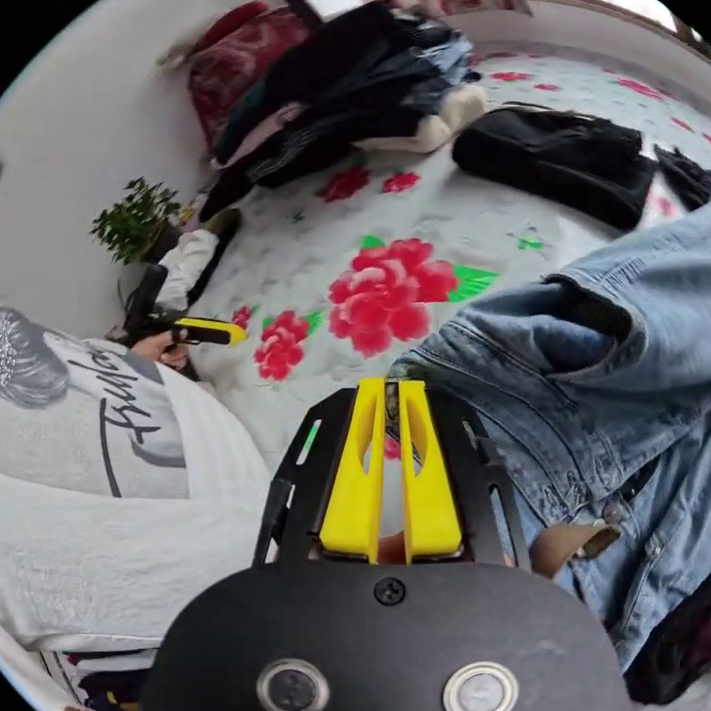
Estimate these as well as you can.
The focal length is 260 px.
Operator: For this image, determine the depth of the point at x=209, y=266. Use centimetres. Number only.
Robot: 72.1
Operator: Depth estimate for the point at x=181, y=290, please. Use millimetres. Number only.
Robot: 670
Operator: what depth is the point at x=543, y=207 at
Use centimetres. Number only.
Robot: 29.7
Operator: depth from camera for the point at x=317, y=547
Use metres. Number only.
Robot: 0.056
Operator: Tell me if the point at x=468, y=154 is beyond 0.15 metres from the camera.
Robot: Yes.
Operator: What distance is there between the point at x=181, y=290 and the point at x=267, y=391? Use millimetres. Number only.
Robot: 503
